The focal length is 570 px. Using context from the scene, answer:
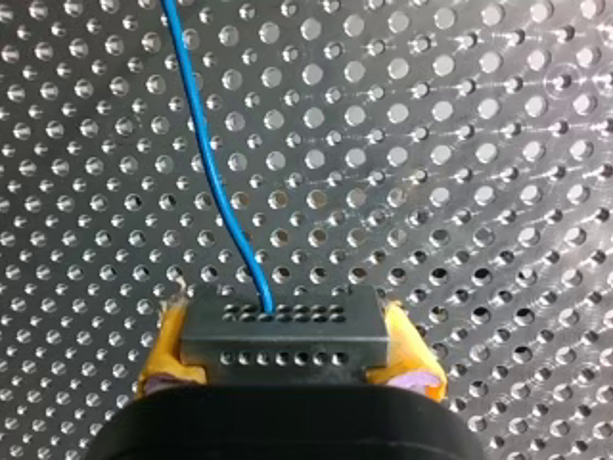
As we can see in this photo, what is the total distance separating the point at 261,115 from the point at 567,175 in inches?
5.74

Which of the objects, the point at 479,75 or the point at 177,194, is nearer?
the point at 479,75

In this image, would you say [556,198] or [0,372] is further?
[0,372]

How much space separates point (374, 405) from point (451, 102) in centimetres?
21.1

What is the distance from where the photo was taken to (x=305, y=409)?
0.087m

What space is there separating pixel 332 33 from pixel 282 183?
0.245ft

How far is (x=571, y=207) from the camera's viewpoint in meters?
0.275

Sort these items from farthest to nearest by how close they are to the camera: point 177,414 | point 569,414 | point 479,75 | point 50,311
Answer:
point 50,311 → point 569,414 → point 479,75 → point 177,414

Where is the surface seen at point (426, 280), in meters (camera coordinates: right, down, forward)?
(0.060, 0.026, 0.294)

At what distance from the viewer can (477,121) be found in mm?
273

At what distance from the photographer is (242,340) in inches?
4.72

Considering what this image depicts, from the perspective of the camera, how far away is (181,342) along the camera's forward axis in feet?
0.403

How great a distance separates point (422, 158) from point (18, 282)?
240mm

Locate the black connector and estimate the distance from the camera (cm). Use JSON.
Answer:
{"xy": [282, 332], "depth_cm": 12.1}

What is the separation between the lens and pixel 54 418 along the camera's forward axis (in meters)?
0.351

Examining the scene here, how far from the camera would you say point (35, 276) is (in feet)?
1.080

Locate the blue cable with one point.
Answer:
[205,144]

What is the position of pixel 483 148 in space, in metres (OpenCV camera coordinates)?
(0.083, -0.038, 0.277)

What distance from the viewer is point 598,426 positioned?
0.300 m
